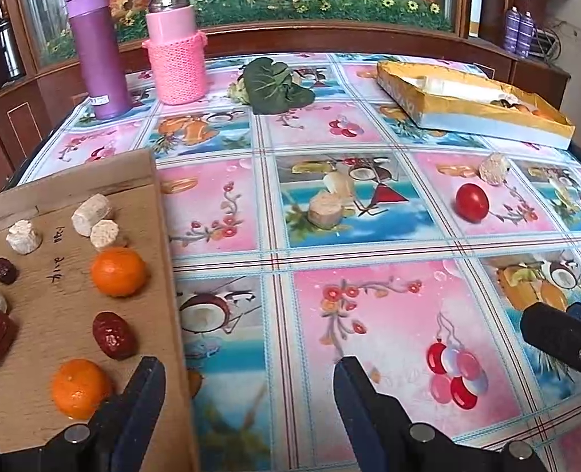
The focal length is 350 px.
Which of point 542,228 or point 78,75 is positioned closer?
point 542,228

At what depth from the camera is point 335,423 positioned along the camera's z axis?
0.159 m

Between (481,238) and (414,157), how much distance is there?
4.93 inches

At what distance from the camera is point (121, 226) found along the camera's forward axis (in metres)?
0.269

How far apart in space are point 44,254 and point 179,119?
265mm

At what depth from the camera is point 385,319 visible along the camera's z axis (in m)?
0.208

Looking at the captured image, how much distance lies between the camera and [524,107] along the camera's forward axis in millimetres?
463

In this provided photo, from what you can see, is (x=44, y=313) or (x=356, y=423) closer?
(x=356, y=423)

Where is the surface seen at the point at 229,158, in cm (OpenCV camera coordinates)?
(-6.0, -7.8, 34.5)

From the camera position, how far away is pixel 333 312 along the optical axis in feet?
0.696

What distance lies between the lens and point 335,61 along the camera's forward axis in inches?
22.83

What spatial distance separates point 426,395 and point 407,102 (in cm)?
37.7

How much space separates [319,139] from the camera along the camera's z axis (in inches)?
14.84

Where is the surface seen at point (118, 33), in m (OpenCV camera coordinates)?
(-0.641, -0.824, 1.102)

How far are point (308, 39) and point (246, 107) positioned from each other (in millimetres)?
953

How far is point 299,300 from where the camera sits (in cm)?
21.9

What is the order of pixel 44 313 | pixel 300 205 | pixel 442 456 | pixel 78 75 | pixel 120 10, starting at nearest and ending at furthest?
pixel 442 456 → pixel 44 313 → pixel 300 205 → pixel 120 10 → pixel 78 75

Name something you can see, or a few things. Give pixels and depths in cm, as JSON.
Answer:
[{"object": "tomato", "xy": [472, 202], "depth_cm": 26.7}, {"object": "table", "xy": [367, 319], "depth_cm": 20.8}, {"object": "cardboard tray", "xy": [138, 172], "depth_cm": 30.3}]
